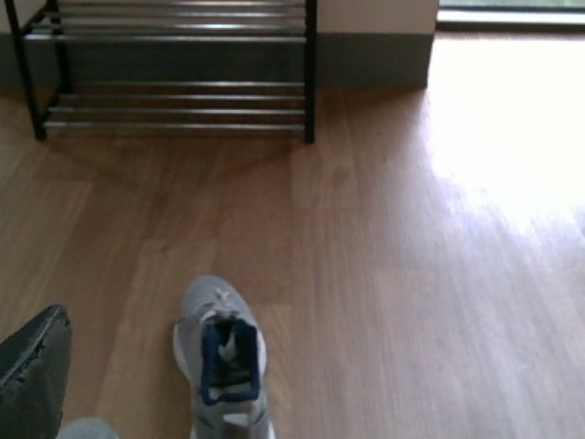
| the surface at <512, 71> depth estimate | 135 centimetres |
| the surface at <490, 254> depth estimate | 89 centimetres |
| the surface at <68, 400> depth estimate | 70 centimetres |
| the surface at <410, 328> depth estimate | 78 centimetres |
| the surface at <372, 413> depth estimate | 69 centimetres |
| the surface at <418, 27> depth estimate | 119 centimetres |
